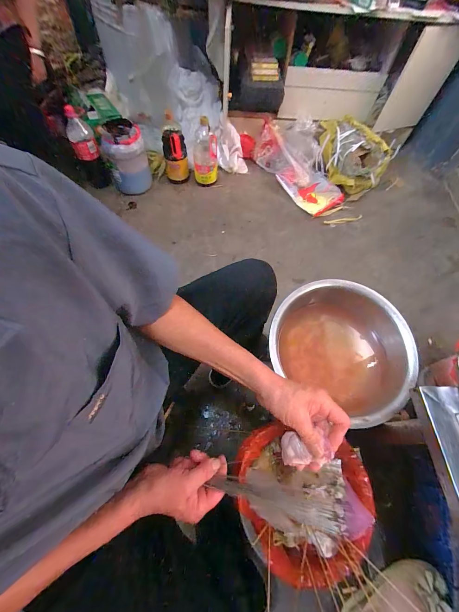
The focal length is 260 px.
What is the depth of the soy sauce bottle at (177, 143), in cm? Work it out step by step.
Opposite edges: (168, 111), (176, 184)
Physical span ≈ 33.3 cm
Apparent span = √((176 − 168)² + (184 − 111)²) = 73 px
Distance = focal length × physical span / apparent span = 260 × 33.3 / 73 = 118.6 cm
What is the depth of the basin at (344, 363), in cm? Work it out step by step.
Opposite edges: (281, 302), (410, 397)
Physical span ≈ 37.8 cm
Apparent span = √((410 − 281)² + (397 − 302)²) = 160 px
Distance = focal length × physical span / apparent span = 260 × 37.8 / 160 = 61.4 cm
